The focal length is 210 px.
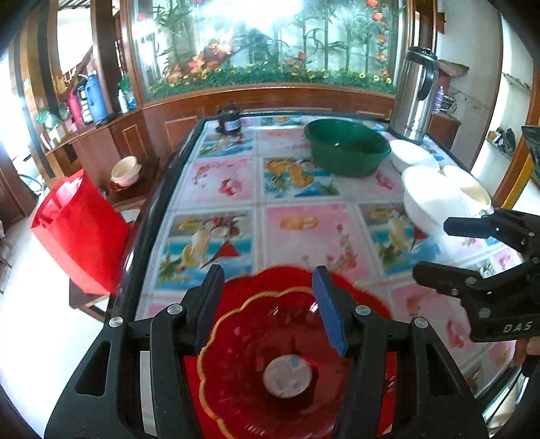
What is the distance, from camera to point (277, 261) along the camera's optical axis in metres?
0.247

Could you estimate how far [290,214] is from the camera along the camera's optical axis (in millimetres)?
299

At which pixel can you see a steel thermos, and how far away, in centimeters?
[415, 91], 37.6 centimeters

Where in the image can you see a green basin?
(347, 149)

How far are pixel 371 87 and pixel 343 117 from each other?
88.0 cm

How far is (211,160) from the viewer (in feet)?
1.337

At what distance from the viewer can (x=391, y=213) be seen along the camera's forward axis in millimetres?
295

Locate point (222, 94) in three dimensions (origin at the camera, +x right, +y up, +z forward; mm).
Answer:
(-264, 739, 1041)

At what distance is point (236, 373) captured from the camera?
0.152 m

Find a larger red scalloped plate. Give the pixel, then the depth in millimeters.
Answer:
(365, 297), 162 millimeters

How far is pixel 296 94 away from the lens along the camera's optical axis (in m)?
1.073

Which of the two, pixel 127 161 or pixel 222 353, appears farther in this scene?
pixel 127 161

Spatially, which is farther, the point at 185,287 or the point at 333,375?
the point at 185,287

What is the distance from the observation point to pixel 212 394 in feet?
0.408

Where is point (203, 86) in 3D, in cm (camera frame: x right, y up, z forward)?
(-38.7, 80.5, 102.0)

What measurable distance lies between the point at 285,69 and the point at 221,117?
0.888 m

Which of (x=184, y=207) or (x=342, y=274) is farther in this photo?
(x=184, y=207)

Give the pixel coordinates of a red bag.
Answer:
(78, 229)

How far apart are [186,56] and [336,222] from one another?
4.156ft

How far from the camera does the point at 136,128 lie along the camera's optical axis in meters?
1.060

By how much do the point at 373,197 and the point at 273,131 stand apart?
1.000 ft
